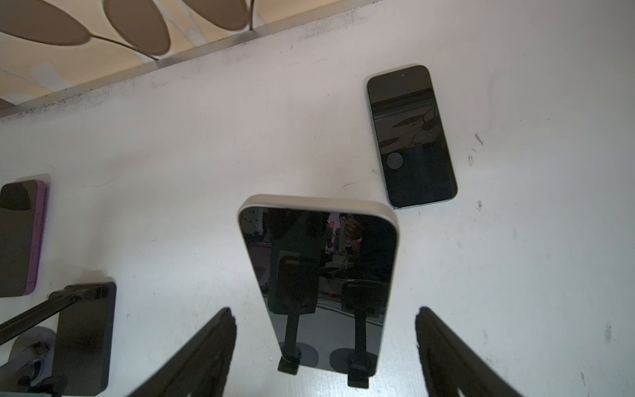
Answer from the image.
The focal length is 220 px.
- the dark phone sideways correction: Right 9.9cm
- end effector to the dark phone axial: 19.0cm
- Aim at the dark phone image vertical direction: Up
